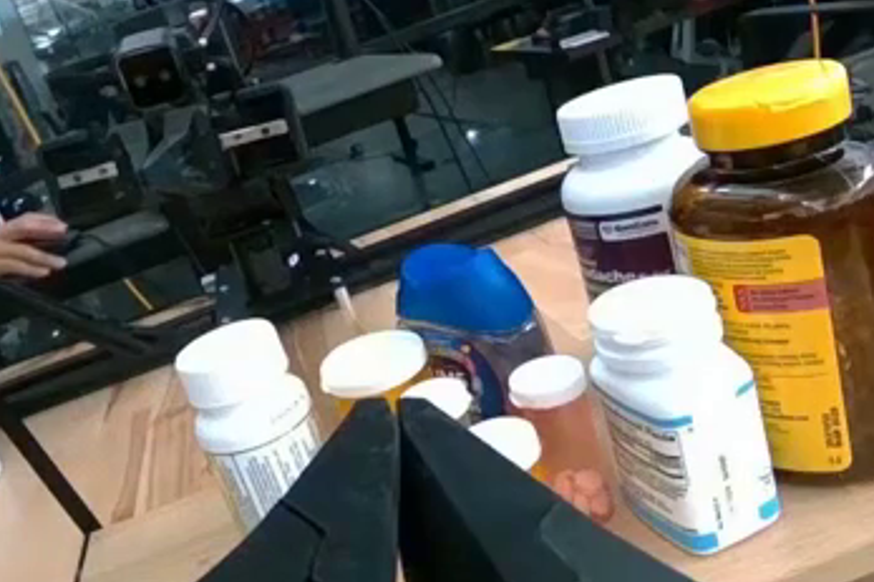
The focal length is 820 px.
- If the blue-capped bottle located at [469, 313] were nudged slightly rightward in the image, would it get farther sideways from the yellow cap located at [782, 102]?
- No.
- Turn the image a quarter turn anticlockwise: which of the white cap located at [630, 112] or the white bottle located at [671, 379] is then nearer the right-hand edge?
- The white bottle.
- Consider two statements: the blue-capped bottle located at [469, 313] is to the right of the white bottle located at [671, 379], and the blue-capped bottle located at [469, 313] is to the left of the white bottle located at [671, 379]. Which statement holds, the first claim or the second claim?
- The second claim.
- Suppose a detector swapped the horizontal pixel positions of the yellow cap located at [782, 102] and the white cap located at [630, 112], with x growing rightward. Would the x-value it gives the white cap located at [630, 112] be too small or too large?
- Too large.
